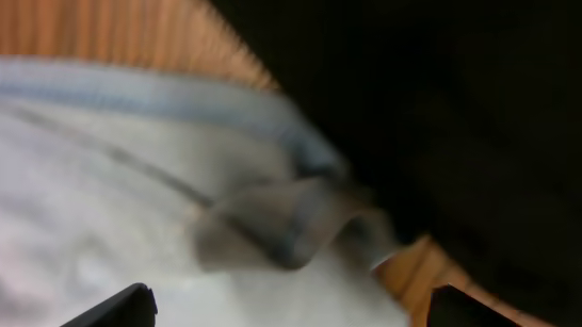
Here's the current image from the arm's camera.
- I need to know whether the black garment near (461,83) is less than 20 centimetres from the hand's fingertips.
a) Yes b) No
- a
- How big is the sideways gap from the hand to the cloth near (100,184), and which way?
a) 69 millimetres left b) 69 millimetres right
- a
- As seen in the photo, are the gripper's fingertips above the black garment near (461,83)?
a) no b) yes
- a
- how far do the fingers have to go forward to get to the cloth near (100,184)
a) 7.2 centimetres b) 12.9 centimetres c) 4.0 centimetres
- c
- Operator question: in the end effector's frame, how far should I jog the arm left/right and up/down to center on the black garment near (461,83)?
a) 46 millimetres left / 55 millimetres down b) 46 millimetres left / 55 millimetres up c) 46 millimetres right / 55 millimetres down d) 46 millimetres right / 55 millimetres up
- d
